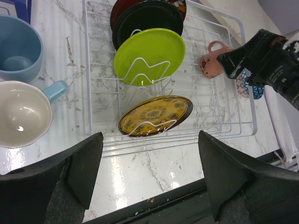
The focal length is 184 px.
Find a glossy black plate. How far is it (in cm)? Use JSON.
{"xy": [149, 18], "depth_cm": 34.5}
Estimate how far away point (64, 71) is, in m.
0.360
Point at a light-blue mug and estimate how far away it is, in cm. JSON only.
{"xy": [19, 49], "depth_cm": 30.2}
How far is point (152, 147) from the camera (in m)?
0.435
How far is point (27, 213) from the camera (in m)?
0.063
